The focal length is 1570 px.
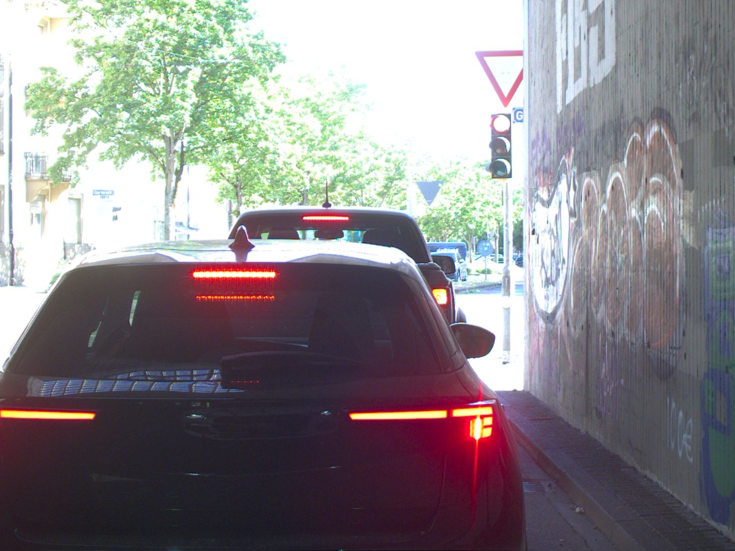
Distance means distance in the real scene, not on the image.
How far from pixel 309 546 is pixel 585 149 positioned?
8.70m

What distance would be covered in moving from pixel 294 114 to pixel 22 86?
43.9ft

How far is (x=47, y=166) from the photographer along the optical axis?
206 feet

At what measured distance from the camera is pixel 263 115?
55989 millimetres

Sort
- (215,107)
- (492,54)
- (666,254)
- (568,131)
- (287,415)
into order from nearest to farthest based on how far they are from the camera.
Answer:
(287,415) → (666,254) → (568,131) → (492,54) → (215,107)

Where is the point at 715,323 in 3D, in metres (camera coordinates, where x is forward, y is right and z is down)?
(8.09, 1.79, 0.24)

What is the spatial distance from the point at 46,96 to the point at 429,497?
59456 mm

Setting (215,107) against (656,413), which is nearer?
(656,413)

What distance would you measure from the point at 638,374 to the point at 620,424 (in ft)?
2.77

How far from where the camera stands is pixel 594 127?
12164 millimetres

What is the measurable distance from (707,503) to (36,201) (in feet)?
182

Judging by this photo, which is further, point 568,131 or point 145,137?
point 145,137

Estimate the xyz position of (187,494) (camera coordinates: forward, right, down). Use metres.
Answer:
(4.31, -0.49, 0.60)

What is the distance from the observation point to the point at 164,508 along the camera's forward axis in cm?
432

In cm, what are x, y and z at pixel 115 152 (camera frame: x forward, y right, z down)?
(6042, -967, -470)

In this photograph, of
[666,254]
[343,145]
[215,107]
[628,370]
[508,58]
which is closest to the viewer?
[666,254]

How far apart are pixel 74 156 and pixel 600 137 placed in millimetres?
48327

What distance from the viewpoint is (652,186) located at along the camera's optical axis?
987 cm

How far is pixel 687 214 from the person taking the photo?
29.3 feet

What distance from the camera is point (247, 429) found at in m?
4.26

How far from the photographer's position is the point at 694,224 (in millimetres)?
8596

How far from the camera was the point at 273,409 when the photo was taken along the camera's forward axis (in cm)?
434

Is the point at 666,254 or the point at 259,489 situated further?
the point at 666,254
